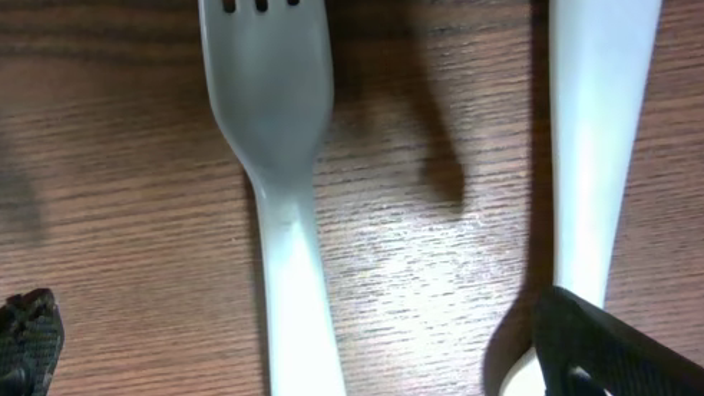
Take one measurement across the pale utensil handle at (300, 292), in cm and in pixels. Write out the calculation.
Physical span ≈ 1.5 cm
Endpoints: (266, 297), (326, 290)
Span in pixels = √((326 − 266)² + (297 − 290)²) = 60 px
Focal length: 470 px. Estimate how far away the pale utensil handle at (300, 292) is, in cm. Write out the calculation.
Depth = focal length × physical span ÷ span in pixels = 470 × 1.5 ÷ 60 = 11.8 cm
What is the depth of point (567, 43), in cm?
9.4
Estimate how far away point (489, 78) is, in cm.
10.2
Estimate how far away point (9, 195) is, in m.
0.106
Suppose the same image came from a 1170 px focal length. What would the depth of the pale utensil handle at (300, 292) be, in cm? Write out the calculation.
Depth = focal length × physical span ÷ span in pixels = 1170 × 1.5 ÷ 60 = 29.2 cm
